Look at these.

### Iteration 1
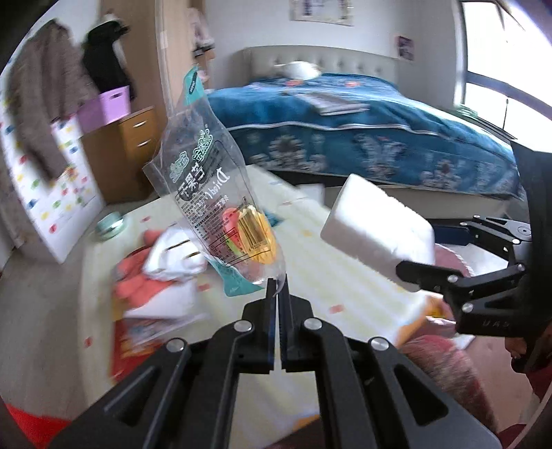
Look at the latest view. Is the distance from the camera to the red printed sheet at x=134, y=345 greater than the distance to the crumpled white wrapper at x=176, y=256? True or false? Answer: false

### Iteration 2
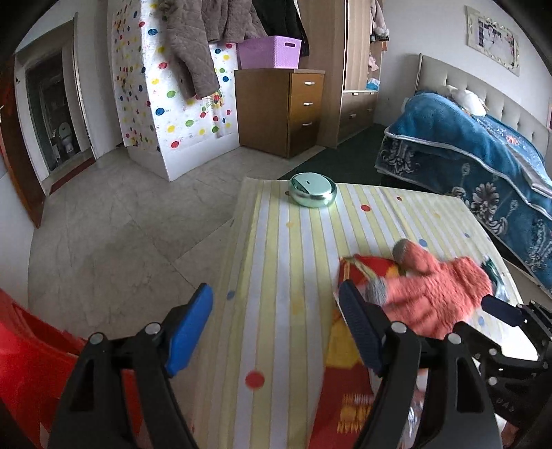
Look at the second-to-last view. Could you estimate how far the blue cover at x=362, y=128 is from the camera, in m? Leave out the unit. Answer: 0.519
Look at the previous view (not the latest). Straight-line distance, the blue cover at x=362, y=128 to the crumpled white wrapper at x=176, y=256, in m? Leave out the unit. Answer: 0.566
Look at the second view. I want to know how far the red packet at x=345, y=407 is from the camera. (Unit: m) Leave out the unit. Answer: 0.113
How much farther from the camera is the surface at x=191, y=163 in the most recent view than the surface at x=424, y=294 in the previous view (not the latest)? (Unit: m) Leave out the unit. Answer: 1.001
